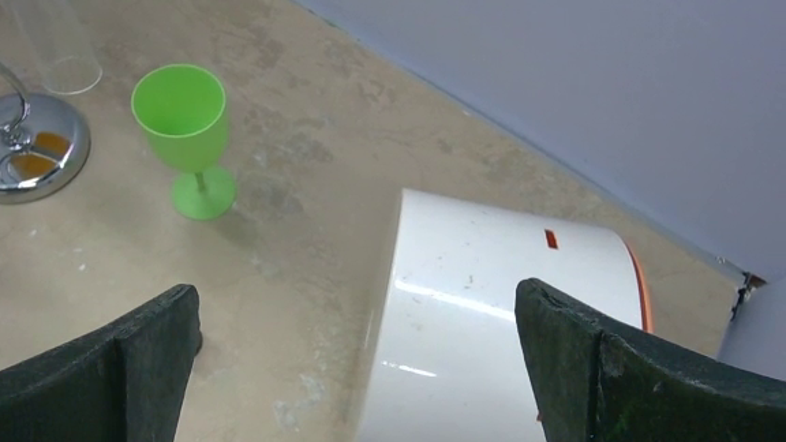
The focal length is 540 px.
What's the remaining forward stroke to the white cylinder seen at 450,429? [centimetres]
Still 2.9 cm.
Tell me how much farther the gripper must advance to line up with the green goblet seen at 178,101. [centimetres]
Roughly 34.8 cm ahead of the tips.
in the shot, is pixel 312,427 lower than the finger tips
Yes.
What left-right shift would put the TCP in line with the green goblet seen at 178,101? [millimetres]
Something like 176 mm left.
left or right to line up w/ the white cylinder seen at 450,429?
The answer is right.
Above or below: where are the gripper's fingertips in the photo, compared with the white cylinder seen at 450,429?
In the photo, the gripper's fingertips are above the white cylinder seen at 450,429.
